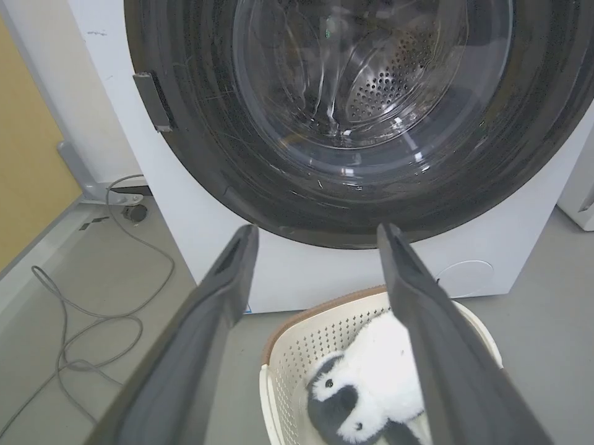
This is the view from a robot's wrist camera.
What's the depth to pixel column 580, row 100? Looks like 0.291 m.
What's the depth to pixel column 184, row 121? Looks like 0.346 m.
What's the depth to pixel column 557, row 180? Looks like 0.403 m.
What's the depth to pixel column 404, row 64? Looks like 0.357 m.
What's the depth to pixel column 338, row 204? Looks like 0.414 m.
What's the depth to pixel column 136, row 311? Looks like 0.726 m.
